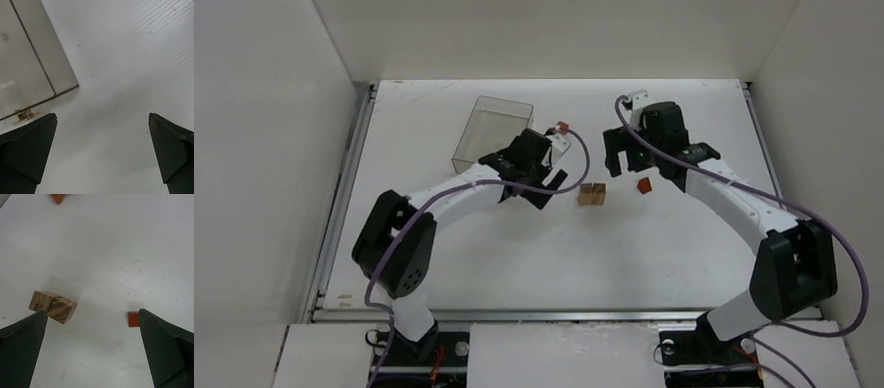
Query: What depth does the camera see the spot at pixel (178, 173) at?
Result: 8.5 cm
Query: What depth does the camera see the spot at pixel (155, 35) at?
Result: 17.8 cm
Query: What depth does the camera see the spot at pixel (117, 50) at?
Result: 19.6 cm
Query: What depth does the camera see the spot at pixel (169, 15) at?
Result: 16.9 cm
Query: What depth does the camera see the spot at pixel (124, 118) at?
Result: 21.5 cm
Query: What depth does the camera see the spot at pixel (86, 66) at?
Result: 21.4 cm
